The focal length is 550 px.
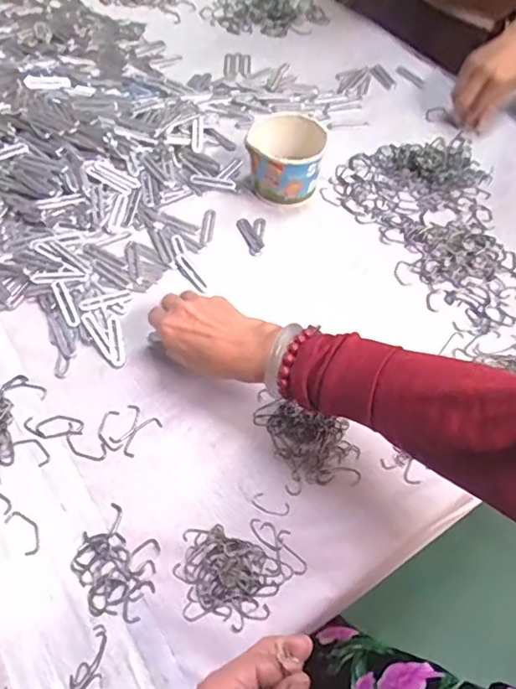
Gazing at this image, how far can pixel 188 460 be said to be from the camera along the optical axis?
0.491 meters

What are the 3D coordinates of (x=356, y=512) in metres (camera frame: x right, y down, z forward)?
(0.085, 0.144, 0.474)

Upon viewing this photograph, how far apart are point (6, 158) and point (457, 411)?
1.898ft

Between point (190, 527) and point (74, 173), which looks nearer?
point (190, 527)

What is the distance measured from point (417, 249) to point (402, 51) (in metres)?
0.399

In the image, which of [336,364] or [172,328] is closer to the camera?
[336,364]

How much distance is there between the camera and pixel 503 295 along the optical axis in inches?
24.62

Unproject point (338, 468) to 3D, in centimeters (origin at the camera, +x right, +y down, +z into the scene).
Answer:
(7.3, 11.1, 49.6)

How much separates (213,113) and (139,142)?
0.125 meters

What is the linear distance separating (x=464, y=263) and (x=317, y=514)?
35.1 centimetres

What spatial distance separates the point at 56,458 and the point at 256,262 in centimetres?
30.2

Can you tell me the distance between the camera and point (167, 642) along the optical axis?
40.9cm

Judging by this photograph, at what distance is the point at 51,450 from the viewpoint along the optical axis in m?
0.489

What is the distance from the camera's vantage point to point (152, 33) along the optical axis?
2.911 feet

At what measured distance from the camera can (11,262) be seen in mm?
591

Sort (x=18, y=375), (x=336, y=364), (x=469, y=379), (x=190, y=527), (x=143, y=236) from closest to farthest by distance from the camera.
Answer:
(x=469, y=379), (x=336, y=364), (x=190, y=527), (x=18, y=375), (x=143, y=236)

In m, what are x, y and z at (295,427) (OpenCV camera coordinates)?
(0.034, 0.076, 0.509)

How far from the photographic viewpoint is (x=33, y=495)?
18.32 inches

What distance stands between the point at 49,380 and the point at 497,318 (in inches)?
18.58

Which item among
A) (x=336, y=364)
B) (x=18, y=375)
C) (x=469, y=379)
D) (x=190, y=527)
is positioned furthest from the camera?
(x=18, y=375)

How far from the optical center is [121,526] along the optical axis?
17.85 inches

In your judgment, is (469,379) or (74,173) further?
(74,173)

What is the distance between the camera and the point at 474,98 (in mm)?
744
